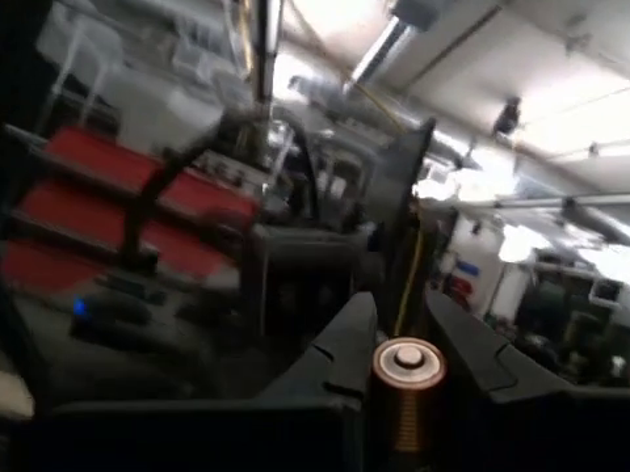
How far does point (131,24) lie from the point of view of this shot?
13.7 feet
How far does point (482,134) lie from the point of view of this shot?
14.2 feet
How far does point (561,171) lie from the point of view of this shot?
14.1 feet
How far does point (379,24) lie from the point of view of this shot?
10.6 feet
